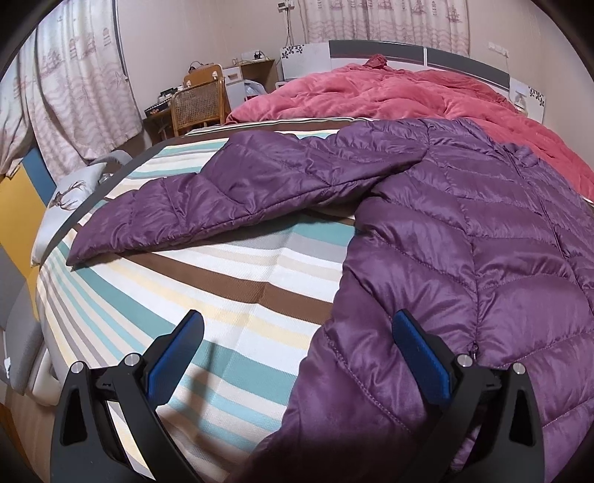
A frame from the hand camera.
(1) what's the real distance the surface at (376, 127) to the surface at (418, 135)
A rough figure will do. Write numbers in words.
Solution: Six centimetres
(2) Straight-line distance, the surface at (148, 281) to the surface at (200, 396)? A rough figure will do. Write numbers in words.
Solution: Twelve centimetres
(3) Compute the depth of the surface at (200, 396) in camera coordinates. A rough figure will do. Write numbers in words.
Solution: Ten centimetres
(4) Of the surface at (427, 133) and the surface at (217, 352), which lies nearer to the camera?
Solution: The surface at (217, 352)
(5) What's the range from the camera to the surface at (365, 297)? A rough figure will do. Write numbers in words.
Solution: Eleven centimetres
